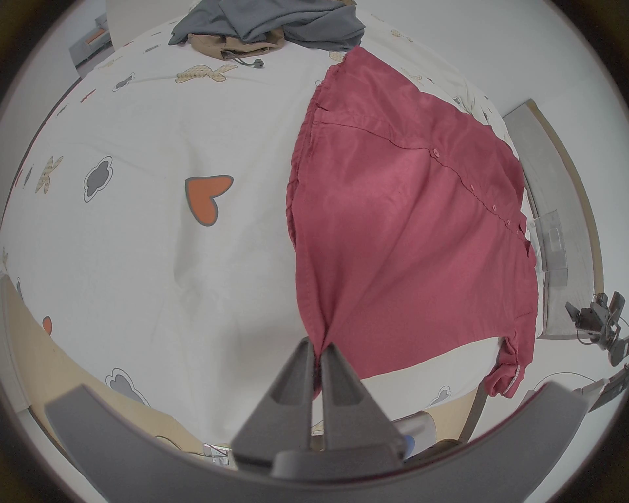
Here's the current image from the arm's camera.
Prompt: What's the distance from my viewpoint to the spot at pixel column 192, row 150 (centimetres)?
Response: Approximately 10.9 cm.

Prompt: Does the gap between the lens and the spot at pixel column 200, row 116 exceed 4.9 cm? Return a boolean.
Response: true

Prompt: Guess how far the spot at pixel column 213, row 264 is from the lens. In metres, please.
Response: Around 0.101 m.

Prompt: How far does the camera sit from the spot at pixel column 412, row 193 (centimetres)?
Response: Approximately 14.1 cm.

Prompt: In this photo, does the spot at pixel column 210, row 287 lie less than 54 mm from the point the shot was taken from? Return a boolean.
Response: false

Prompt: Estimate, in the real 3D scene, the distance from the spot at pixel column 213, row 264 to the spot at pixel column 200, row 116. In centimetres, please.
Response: I'd say 14.5 cm.

